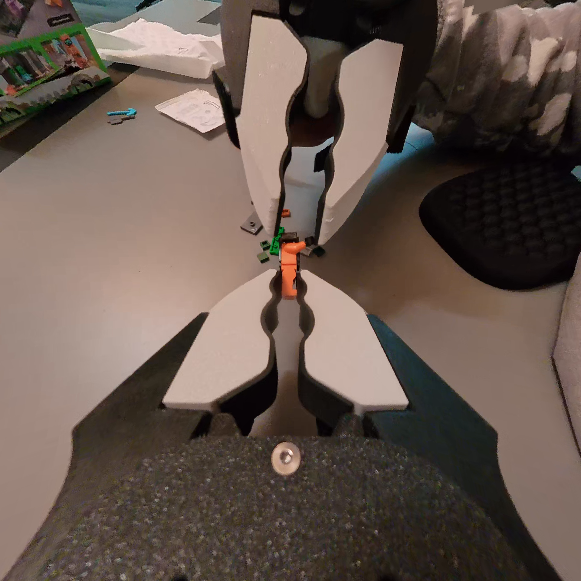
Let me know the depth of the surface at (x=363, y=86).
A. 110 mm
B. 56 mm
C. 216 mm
A
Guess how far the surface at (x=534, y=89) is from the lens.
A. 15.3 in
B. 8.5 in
B
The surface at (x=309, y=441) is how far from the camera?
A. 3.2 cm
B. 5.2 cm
B
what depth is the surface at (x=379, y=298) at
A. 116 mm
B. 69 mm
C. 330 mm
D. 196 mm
D
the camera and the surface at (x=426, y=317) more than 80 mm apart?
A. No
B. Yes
B
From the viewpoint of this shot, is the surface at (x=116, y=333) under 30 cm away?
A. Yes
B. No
A
